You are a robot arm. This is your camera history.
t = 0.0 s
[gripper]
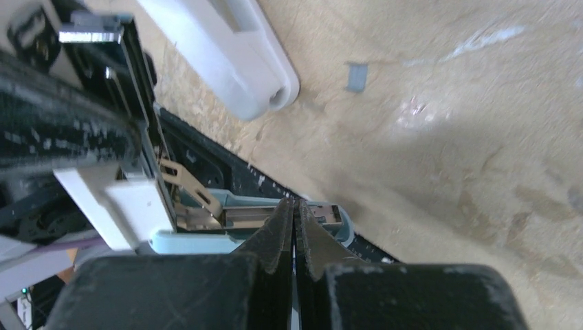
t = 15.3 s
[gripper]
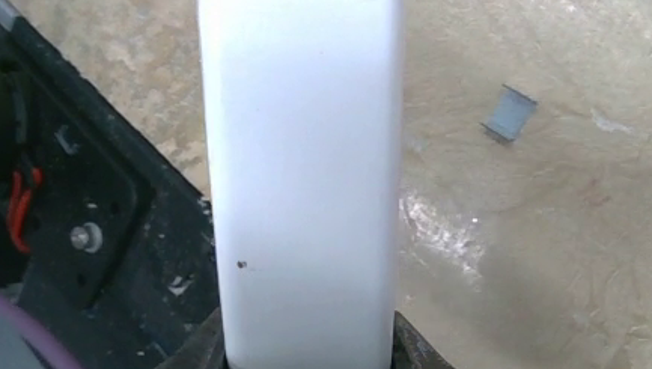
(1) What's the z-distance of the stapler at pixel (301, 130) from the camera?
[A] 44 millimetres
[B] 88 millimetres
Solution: B
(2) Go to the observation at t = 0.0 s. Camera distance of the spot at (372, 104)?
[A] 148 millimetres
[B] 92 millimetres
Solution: A
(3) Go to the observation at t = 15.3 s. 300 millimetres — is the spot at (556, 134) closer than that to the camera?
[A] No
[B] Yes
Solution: B
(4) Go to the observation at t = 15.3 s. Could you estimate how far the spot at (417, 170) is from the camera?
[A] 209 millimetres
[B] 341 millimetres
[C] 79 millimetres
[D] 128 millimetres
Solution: A
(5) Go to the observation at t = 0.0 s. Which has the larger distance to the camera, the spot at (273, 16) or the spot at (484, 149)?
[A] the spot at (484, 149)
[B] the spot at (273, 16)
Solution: B
